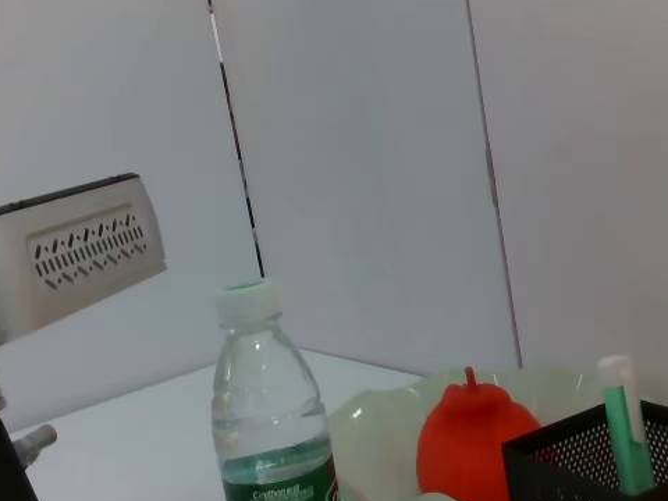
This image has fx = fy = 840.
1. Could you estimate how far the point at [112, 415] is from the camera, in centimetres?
86.0cm
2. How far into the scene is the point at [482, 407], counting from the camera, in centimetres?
52.2cm
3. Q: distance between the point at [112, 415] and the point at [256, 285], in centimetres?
50.1cm
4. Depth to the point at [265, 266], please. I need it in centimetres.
101.2cm
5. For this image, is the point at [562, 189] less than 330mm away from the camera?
no
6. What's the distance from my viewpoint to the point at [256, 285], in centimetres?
41.9cm
